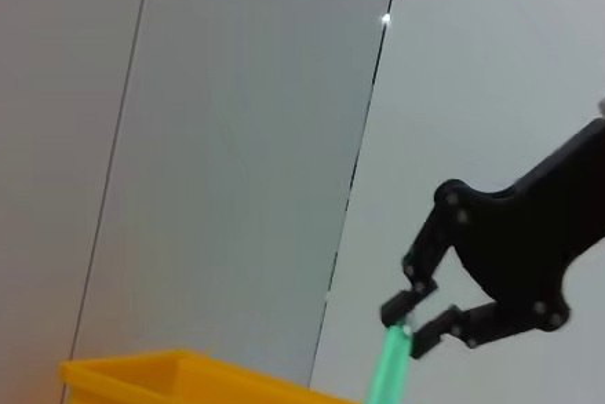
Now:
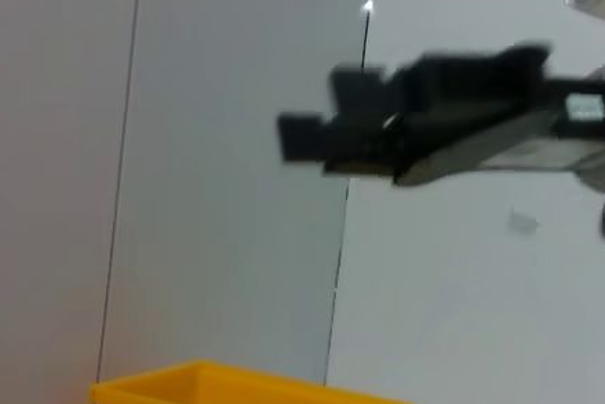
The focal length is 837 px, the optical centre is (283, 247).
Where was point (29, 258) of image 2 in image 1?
[10, 221]
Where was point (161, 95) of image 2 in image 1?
[169, 67]
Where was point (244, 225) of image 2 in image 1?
[242, 215]
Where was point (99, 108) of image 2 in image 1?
[102, 71]
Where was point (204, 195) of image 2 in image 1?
[203, 177]
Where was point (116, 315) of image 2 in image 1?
[98, 292]
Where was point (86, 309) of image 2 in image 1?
[66, 282]
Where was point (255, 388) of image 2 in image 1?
[236, 384]
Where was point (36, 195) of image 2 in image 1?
[24, 154]
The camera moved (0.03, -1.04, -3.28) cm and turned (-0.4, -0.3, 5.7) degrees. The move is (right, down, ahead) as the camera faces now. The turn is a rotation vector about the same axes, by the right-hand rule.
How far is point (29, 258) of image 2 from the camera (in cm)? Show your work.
In image 1: (10, 221)
Lens distortion: small
Without the rotation = (10, 221) rotated by (0.4, 0.3, -5.7) degrees = (13, 242)
Parallax in x = 13 − 29 = -16 px
Pixels from centre = 13 − 283 = -270 px
Depth = (focal length × move right − pixels from centre × move ahead) ÷ parallax = (837 × 0.03 − (-270) × (-3.28)) ÷ (-16) = (25.11 − 885.6) ÷ (-16) = -860.49 ÷ (-16) = 53.8 cm
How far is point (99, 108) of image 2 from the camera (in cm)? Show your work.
In image 1: (102, 71)
Lens distortion: small
Without the rotation = (102, 71) rotated by (0.4, 0.3, -5.7) degrees = (89, 84)
Parallax in y = 84 − 108 = -24 px
Pixels from centre = 84 − 247 = -163 px
Depth = (focal length × move down − pixels from centre × move ahead) ÷ parallax = (837 × (-1.04) − (-163) × (-3.28)) ÷ (-24) = (-870.48 − 534.64) ÷ (-24) = -1405.12 ÷ (-24) = 58.5 cm
